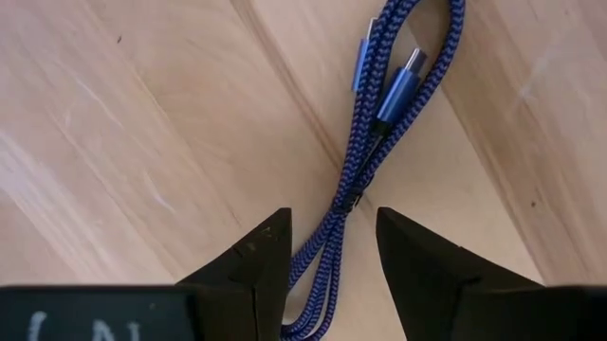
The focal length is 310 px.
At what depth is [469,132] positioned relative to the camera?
10.9 cm

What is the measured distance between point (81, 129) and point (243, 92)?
75 mm

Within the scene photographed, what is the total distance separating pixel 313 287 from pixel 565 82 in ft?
0.383

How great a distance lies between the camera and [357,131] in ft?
0.349

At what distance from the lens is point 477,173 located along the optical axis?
112mm

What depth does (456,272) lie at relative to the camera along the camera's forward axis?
2.45 inches

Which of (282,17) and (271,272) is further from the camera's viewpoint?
(282,17)

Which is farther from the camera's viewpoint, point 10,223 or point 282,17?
point 10,223

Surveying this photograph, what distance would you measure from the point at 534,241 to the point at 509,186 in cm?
2.5

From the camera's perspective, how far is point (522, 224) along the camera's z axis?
11.4cm

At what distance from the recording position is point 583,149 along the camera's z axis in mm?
105

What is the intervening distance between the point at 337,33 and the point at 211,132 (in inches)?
2.36

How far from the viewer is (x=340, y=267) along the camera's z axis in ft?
0.424

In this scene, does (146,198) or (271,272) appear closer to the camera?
(271,272)

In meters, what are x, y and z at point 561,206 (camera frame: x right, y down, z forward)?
(0.093, 0.012, 0.111)

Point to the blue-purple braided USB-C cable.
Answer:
(379, 114)

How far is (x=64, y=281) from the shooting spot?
0.502ft

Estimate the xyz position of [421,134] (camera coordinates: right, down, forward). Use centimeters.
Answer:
(4.2, -1.4, 11.1)
